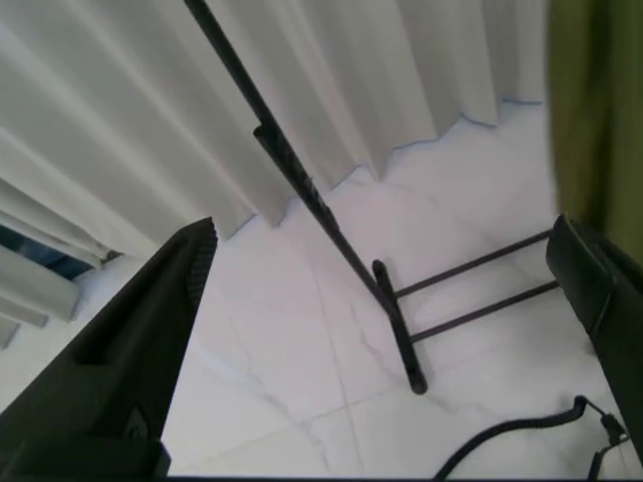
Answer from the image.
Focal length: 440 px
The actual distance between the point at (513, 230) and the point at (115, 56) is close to 113.8 cm.
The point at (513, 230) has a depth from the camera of 120.0 cm.
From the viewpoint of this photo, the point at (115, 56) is 110.1 cm away.
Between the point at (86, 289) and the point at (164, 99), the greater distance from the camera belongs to the point at (86, 289).
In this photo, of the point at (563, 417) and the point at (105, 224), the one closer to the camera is the point at (563, 417).
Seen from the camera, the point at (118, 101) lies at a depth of 118.3 cm.
